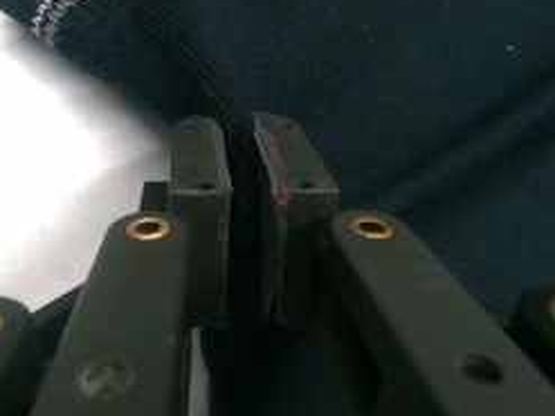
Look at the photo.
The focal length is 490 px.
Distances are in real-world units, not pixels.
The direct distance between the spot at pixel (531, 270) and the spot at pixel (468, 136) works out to 5.0 cm.
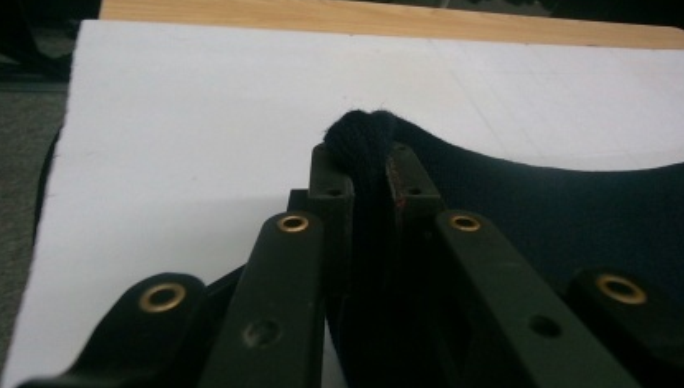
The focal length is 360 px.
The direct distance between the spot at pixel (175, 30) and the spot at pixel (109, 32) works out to 4.3 cm.
